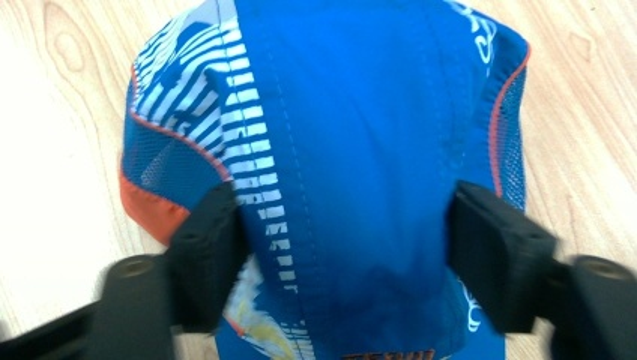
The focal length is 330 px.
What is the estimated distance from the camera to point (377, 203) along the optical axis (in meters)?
0.082

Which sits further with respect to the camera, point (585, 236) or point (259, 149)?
point (585, 236)

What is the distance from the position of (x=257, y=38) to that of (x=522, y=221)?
0.246 feet

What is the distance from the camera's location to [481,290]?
7.4cm

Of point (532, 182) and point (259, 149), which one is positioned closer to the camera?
point (259, 149)

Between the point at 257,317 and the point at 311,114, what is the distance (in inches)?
2.21

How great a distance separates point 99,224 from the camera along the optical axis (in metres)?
0.175

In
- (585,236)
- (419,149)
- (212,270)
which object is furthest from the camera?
(585,236)

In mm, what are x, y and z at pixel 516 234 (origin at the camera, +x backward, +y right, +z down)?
(-65, 40, 11)

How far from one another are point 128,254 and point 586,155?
27.1 cm

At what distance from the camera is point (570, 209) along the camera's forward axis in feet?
0.629

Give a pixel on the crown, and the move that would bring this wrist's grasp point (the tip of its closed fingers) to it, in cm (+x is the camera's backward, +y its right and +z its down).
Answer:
(353, 150), offset (3.2, 0.0, -1.6)

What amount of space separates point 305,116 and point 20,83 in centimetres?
19.5

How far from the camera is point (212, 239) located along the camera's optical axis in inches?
2.56

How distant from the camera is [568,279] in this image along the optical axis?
0.202 ft

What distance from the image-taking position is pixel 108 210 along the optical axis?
0.177m

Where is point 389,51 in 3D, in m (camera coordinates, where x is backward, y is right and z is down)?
(-0.085, 0.019, -0.034)

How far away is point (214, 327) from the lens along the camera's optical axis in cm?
6.9
